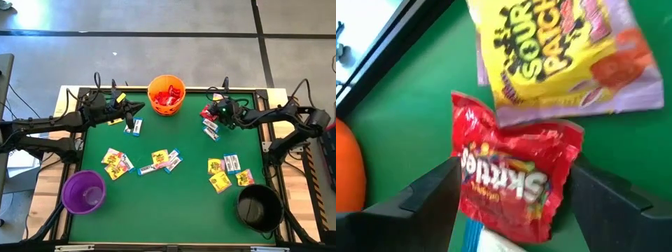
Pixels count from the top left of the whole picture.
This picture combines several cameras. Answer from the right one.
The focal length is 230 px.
the move, not forward, that aims the claw at the red candy packet seen at x=511, y=175? Give it in mm. A rough figure will do. Leave out the unit. Use signs: + is left and down.
2, 6
